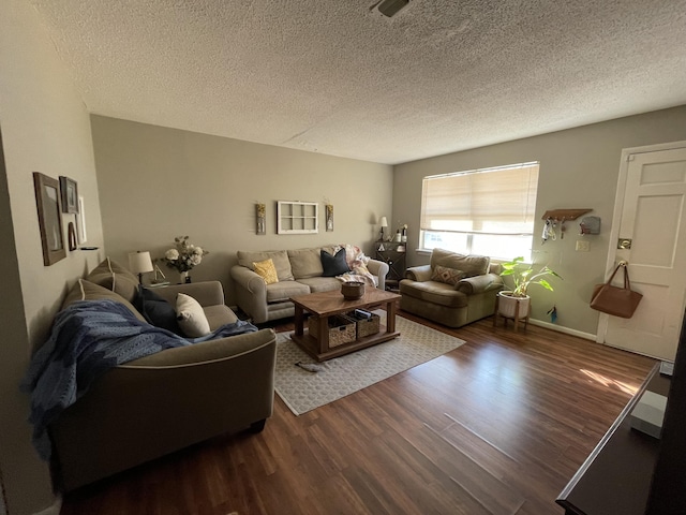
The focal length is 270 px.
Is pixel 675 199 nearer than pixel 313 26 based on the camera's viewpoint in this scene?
No

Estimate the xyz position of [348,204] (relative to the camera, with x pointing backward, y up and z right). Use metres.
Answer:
(-5.02, 0.97, 0.11)

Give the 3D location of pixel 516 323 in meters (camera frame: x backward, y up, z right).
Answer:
(-3.36, -0.81, 2.13)

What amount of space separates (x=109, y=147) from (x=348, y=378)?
3.55m

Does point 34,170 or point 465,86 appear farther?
point 465,86

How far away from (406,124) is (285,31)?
6.11ft

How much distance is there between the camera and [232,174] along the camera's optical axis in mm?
3812

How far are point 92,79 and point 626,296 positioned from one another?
5243mm

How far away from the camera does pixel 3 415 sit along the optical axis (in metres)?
1.12

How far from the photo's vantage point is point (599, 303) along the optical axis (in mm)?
2887

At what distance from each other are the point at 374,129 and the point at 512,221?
228cm

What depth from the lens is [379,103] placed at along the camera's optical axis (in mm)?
2539

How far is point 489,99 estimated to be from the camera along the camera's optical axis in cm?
242

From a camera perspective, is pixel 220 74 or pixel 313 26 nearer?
pixel 313 26

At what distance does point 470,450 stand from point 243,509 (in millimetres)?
1264

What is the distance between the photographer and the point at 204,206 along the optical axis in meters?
3.66

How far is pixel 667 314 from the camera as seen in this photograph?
2.67 meters

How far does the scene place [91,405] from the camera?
1.19m

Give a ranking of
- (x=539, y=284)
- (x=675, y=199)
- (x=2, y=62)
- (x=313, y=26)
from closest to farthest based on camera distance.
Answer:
(x=2, y=62), (x=313, y=26), (x=675, y=199), (x=539, y=284)

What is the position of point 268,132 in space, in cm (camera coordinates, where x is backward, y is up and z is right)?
(-345, 158, -94)

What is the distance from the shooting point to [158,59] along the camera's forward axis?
1.88 meters

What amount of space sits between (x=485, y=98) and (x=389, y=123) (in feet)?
3.26

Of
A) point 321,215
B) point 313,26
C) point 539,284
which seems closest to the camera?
point 313,26
